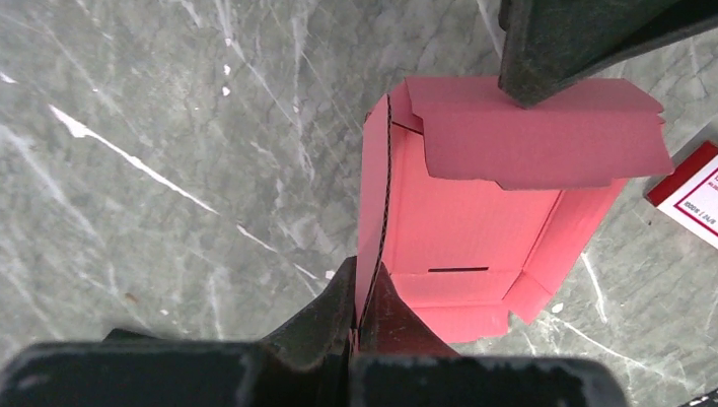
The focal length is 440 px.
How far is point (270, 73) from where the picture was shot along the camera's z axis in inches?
8.49

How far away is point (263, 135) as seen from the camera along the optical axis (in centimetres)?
23.3

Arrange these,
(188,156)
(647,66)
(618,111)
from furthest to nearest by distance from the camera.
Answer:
(188,156) → (647,66) → (618,111)

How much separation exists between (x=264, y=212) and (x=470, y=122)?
0.158m

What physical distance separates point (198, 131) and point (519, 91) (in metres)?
0.173

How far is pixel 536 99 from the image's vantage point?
0.125m

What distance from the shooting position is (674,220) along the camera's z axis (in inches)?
8.76

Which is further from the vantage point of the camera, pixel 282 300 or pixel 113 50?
pixel 282 300

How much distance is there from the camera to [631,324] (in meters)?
0.261

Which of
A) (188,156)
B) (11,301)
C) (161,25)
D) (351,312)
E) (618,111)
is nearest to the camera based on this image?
(351,312)

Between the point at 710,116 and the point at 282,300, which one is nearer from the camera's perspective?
the point at 710,116

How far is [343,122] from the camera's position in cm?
22.2

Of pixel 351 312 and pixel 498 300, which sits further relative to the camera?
pixel 498 300

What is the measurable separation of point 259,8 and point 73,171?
0.494 feet

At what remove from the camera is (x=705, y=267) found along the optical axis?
234mm

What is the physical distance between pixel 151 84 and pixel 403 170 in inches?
5.64

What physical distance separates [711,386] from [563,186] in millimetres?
271

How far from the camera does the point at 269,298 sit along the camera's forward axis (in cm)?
29.2

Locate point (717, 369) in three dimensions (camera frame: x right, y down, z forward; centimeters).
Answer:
(23.8, 11.0, 27.0)

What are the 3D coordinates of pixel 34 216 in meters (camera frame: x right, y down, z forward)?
(-0.202, 0.008, 0.284)

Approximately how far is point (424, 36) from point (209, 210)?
156 mm

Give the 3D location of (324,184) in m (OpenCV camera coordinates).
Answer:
(-0.019, -0.010, 0.242)

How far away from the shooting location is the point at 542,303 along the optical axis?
205 millimetres
